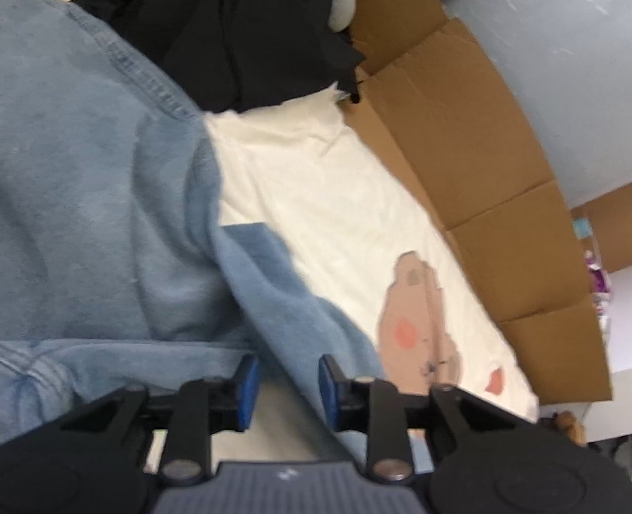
what is distance between the point at (532, 33) and the point at (586, 166)
A) 0.41 m
B) 0.72 m
C) 0.13 m
D) 0.24 m
D)
How far away from the viewer does the point at (473, 156) sit?
A) 0.19 m
B) 0.32 m
C) 0.55 m
D) 0.94 m
C)
What is the direct line distance between the point at (130, 155) and the point at (473, 156)?
A) 1.05 m
B) 0.14 m
C) 0.27 m
D) 0.54 m
D)
The point at (333, 59) vs the point at (532, 33): is the first one nearer the camera?
A) Yes
B) No
A)
